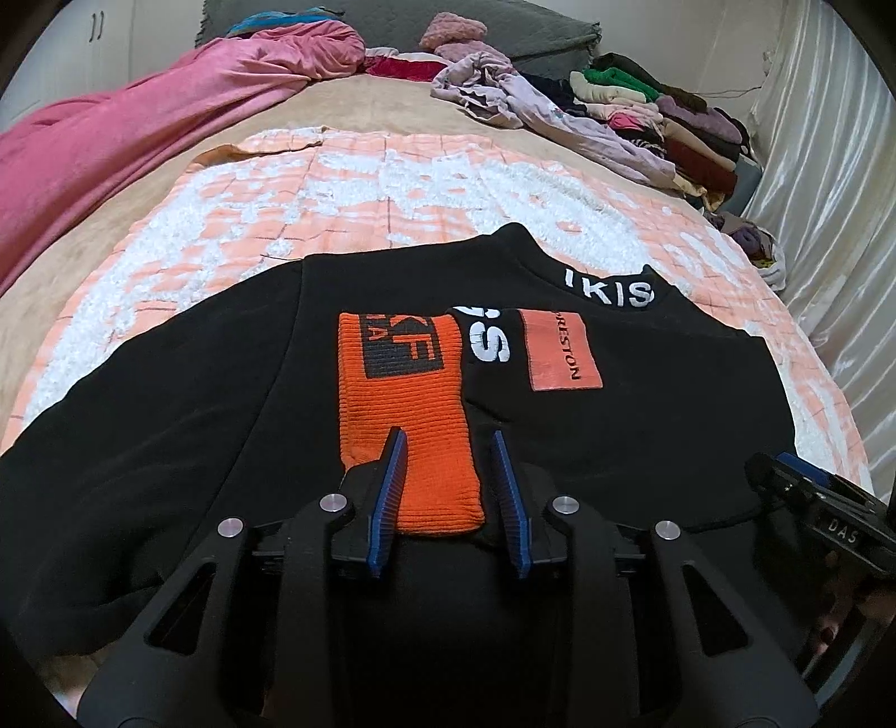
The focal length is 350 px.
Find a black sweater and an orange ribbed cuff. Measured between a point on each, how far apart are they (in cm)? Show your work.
Black sweater: pixel (197, 403), depth ≈ 10.1 cm
Orange ribbed cuff: pixel (414, 414), depth ≈ 12.2 cm
Gap in the image plane ≈ 8.0 cm
Depth gap = 12.2 − 10.1 = 2.1 cm
Straight-line distance = √(gap in the image plane² + depth gap²) = √(8.0² + 2.1²) = 8.3 cm
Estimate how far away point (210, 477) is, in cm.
8.5
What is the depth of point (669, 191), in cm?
66.3
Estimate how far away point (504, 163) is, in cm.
38.8
